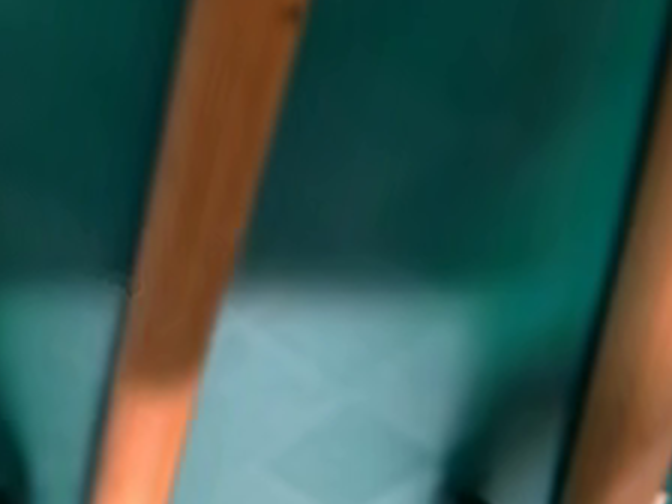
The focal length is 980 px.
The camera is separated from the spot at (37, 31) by 2.6 in.
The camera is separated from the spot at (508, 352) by 3.4 in.
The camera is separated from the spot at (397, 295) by 3.2 in.
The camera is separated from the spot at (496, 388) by 3.5 in.
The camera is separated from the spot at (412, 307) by 3.3 in.
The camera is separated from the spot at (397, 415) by 3.6 in.
